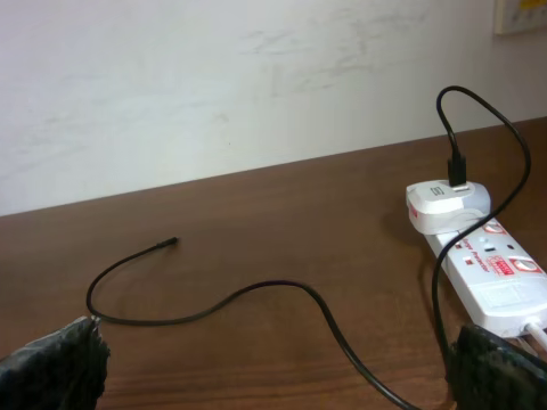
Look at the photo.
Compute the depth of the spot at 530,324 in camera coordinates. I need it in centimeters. 25.7 cm.
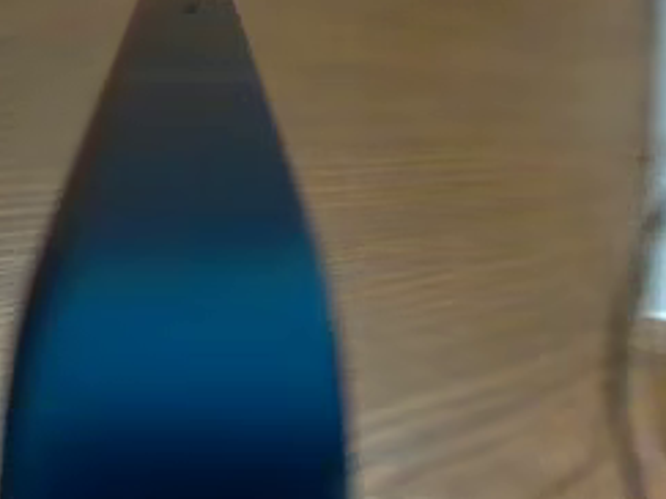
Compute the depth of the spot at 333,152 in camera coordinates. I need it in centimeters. 25.4 cm.
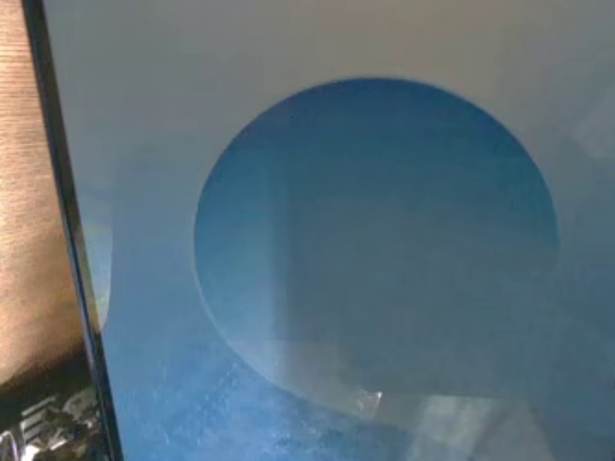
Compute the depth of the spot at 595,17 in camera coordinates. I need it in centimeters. 6.3 cm.
